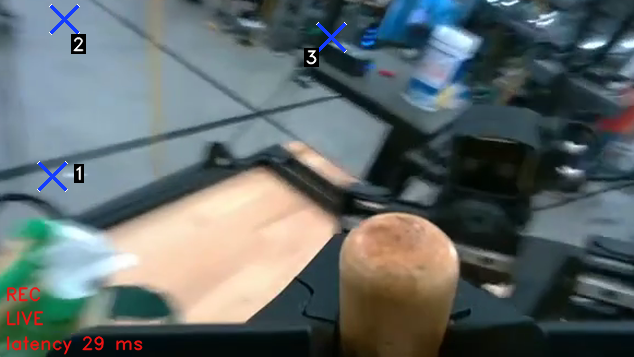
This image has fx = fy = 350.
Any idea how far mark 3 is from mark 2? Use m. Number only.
3.03
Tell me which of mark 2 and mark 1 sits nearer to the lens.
mark 1
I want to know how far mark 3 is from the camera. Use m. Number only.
1.03
